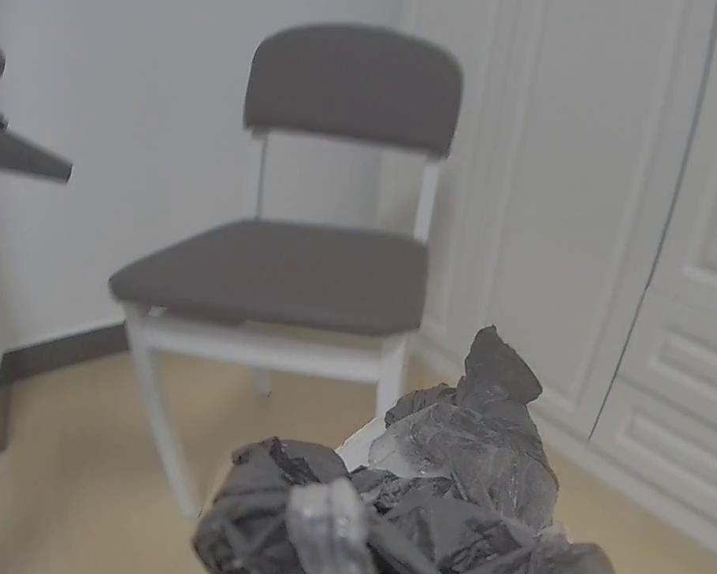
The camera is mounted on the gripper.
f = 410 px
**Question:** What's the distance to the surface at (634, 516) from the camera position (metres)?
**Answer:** 0.612

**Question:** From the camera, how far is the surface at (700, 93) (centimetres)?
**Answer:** 45.8

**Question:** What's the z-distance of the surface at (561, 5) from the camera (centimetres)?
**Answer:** 63.3

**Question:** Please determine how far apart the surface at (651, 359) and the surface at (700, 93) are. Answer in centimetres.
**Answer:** 46.1

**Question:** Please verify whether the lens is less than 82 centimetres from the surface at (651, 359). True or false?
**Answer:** true

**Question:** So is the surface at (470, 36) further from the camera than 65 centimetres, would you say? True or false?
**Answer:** true

